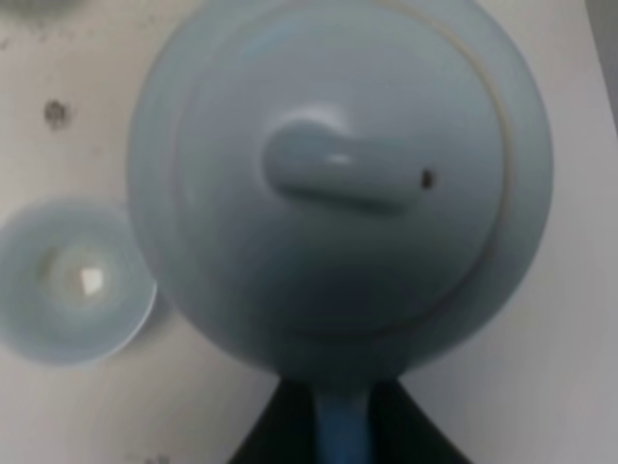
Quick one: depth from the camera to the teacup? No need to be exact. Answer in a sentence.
The camera is 23 centimeters from the teacup.
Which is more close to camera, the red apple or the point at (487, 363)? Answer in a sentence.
I can't answer that: there isn't a red apple in the photo.
